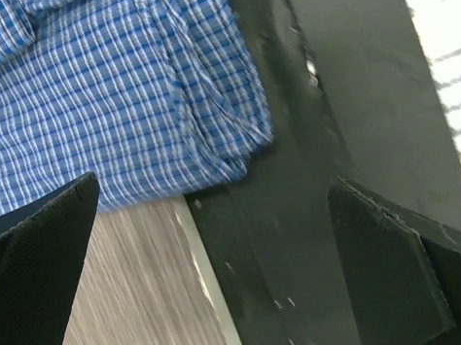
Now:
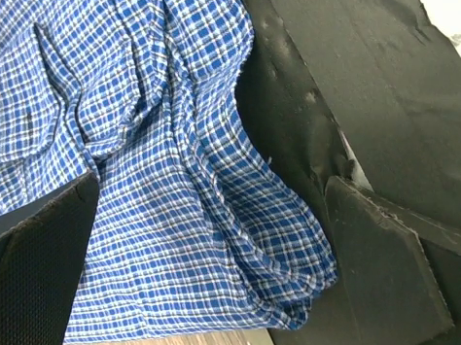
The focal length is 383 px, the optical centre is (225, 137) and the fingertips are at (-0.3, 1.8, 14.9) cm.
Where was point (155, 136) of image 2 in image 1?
out of view
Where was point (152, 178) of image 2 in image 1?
[105, 31]
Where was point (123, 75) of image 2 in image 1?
out of view
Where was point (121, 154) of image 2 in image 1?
[63, 11]
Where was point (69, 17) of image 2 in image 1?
out of view
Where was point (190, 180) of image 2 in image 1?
[156, 29]
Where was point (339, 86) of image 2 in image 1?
out of view
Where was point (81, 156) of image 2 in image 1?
[12, 10]
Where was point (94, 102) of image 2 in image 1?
out of view
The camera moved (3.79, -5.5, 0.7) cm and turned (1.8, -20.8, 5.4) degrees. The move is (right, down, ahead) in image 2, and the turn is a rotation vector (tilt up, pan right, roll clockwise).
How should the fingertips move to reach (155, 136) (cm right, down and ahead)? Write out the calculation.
Match in image 1: out of view, so can't triangulate
Depth ≈ 16.2 cm
Right of the camera = (x - centre x) × depth / focal length = (155 - 225) × 16.2 / 383 = -3.0 cm
Down from the camera = (y - centre y) × depth / focal length = (136 - 137) × 16.2 / 383 = 0.0 cm
From the fingertips = (right, down, depth) - fingertips = (-3.0, 0.0, 16.2) - (-0.3, 1.8, 14.9) = (-2.7, -1.8, 1.3) cm
Would closing now pinch that exact spot? no
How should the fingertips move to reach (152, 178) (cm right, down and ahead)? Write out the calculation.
Match in image 1: (105, 31)
Lens distortion: small
Corrected for the turn = (105, 31) rotated by (-1.8, 20.8, -5.4) degrees = (240, 53)
Shift in y = 53 - 178 = -125 px
Pixels from centre = 53 - 137 = -84 px
Depth = (focal length × move down - pixels from centre × move ahead) / shift = (383 × (-5.5) - (-84) × 0.7) / (-125) = (-2106.5 - (-58.8)) / (-125) = -2047.7 / (-125) = 16.4 cm
Right of the camera = (x - centre x) × depth / focal length = (152 - 225) × 16.4 / 383 = -3.1 cm
Down from the camera = (y - centre y) × depth / focal length = (178 - 137) × 16.4 / 383 = 1.8 cm
From the fingertips = (right, down, depth) - fingertips = (-3.1, 1.8, 16.4) - (-0.3, 1.8, 14.9) = (-2.8, 0.0, 1.5) cm
Would closing now pinch that exact spot? maybe
